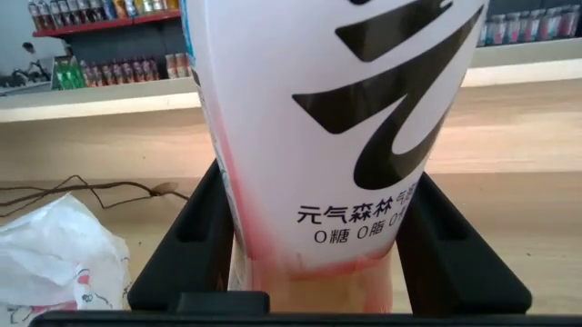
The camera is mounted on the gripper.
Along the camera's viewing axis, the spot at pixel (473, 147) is 429 mm out.
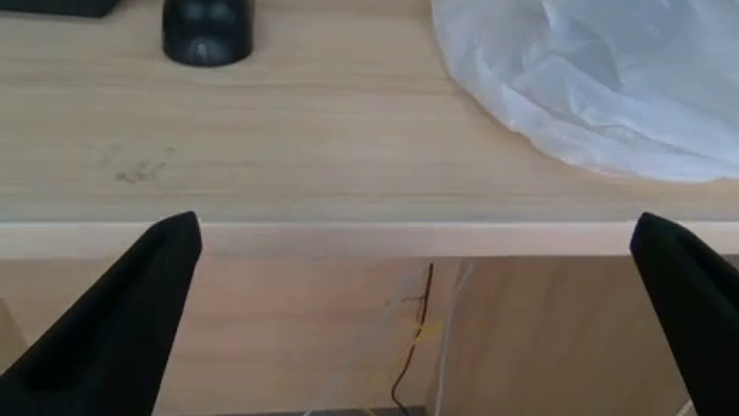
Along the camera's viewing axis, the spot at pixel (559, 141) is 262 mm out.
